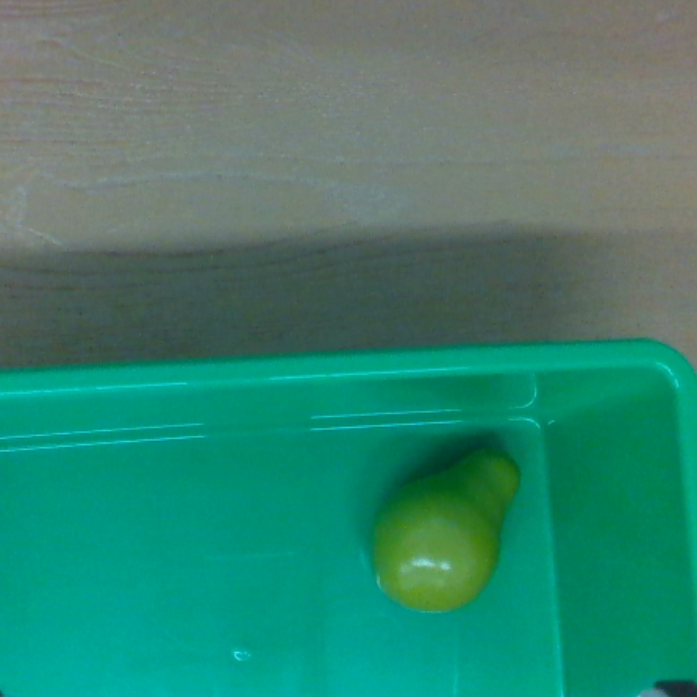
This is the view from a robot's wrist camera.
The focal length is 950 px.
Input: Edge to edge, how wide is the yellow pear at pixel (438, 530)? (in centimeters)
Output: I'd say 5.8 centimeters.
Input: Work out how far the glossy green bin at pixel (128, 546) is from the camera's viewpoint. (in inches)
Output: Close to 19.8 inches.
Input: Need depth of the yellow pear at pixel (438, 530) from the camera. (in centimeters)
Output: The yellow pear at pixel (438, 530) sits about 45.8 centimeters away.
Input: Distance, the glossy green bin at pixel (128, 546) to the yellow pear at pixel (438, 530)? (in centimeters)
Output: About 16.6 centimeters apart.
